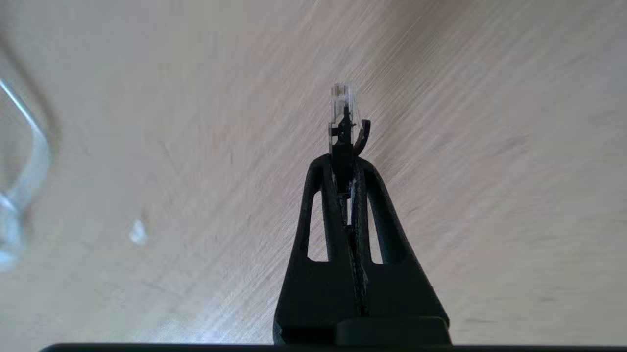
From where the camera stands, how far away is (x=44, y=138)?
6.80 inches

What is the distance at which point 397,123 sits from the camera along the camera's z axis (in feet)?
0.522

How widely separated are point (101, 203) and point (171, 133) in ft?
0.191

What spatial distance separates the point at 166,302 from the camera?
18.6 cm

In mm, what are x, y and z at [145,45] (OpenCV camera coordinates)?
(-87, -70, 162)

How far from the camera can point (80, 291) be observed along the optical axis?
0.614 ft

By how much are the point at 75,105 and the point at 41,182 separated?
0.049 m

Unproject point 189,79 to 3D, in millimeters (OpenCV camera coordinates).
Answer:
(-64, -52, 164)

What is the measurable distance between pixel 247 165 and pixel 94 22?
10.6 cm

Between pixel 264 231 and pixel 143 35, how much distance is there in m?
0.120

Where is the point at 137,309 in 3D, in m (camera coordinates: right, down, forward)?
(-0.105, 0.077, 0.188)

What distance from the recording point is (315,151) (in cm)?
16.5

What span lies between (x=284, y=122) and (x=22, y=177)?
0.496 feet

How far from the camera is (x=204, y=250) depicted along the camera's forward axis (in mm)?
180

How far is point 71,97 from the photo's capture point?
16.8 cm

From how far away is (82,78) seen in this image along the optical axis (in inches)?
6.56

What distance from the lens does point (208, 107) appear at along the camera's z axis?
16.6 centimetres

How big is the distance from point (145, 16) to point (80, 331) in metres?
0.187
